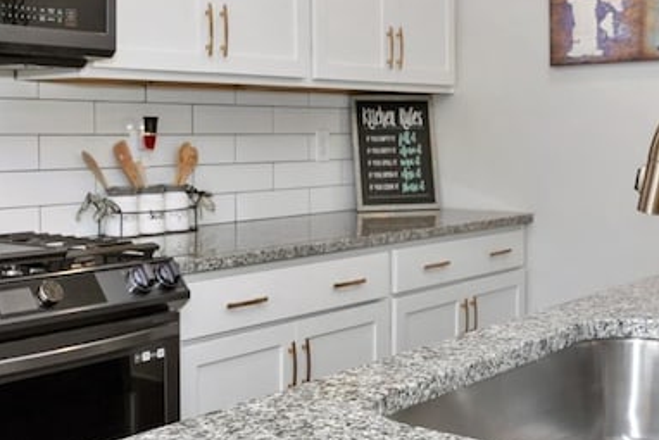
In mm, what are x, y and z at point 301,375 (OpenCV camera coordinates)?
(-79, 432, 2841)

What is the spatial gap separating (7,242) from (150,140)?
70 cm

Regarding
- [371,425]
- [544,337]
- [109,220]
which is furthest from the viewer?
[109,220]

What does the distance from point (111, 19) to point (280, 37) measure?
0.72m

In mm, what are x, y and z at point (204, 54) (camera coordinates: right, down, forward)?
(-353, -469, 2859)

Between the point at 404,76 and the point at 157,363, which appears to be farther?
the point at 404,76

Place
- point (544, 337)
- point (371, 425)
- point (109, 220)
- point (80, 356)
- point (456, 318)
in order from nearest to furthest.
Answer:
1. point (371, 425)
2. point (544, 337)
3. point (80, 356)
4. point (109, 220)
5. point (456, 318)

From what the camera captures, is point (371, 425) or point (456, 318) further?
point (456, 318)

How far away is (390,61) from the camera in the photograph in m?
3.58

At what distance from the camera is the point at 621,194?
3.53 meters

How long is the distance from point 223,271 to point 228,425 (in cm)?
150

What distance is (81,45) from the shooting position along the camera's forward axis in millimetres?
2455

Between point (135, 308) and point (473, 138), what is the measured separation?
6.45ft

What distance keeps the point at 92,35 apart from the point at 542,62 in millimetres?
1830

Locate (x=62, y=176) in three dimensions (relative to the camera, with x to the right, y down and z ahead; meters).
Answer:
(-0.75, -0.12, 2.89)

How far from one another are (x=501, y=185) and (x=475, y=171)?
0.13 m

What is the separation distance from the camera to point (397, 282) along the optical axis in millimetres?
3163

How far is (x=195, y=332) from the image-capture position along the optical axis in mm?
2502

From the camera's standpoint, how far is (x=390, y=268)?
10.3 ft

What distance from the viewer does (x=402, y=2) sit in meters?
3.62

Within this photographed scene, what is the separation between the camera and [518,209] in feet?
12.5

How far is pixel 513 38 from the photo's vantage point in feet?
12.3

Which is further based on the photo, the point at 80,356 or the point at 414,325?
the point at 414,325
